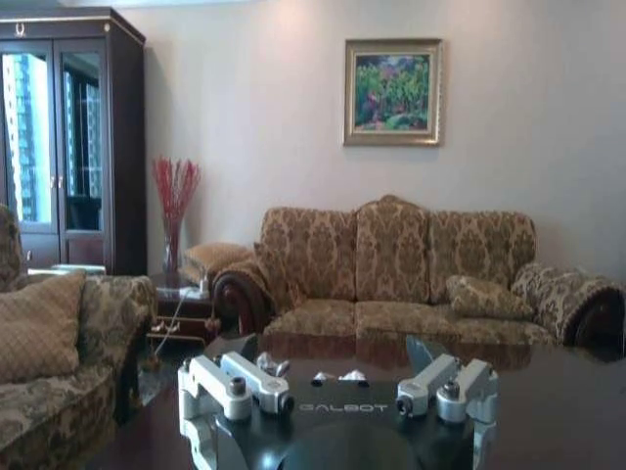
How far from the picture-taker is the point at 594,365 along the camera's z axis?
1.211 metres

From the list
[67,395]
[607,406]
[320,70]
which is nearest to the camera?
[607,406]

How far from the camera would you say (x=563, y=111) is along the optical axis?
255.5cm

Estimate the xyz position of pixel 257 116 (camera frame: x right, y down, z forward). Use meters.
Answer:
(-0.514, -0.794, 2.823)

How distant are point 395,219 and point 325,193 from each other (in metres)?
0.658

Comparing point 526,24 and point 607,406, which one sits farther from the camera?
point 526,24

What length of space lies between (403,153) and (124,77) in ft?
7.855

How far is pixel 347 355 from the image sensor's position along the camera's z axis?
4.131ft

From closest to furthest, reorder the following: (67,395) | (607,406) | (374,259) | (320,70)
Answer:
1. (607,406)
2. (67,395)
3. (374,259)
4. (320,70)

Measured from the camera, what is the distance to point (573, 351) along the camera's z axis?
134.4 cm

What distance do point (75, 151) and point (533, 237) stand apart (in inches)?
142.50

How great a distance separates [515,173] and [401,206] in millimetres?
1016

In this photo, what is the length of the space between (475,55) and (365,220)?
1402mm

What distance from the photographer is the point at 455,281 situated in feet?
7.090

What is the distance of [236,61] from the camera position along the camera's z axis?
2.826 meters

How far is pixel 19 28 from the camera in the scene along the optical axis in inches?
100.52

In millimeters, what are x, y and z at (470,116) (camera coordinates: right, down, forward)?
(1300, -745, 2638)

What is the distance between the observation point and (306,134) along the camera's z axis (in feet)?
9.142

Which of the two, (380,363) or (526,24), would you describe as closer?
(380,363)

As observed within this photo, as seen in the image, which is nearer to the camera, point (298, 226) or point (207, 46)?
point (298, 226)

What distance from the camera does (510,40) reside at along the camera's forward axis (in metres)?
2.582

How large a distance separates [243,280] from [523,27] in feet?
8.770

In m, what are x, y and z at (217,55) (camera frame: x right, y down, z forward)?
(-0.876, -1.206, 2.839)
